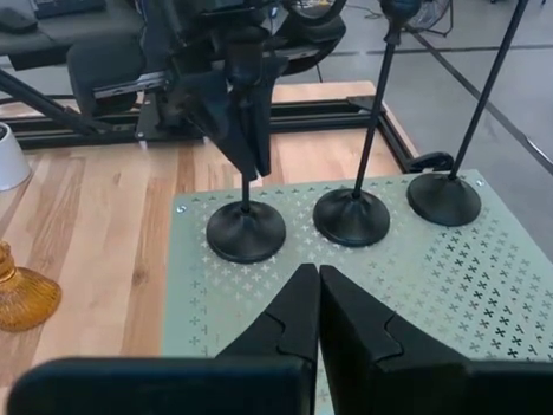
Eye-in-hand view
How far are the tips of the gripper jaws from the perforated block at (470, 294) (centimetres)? 23.2 centimeters
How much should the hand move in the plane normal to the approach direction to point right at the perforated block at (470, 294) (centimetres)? right by 13.4 centimeters, down by 10.4 centimeters
